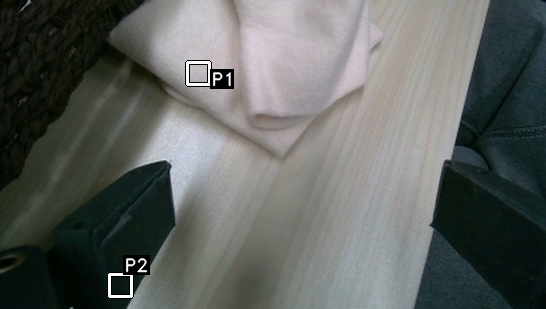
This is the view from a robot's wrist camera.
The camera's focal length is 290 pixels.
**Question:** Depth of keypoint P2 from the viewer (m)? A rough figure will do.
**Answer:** From where the picture was taken, keypoint P2 is about 0.06 m away.

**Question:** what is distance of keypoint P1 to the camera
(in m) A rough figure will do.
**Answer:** The camera is separated from keypoint P1 by 0.11 m.

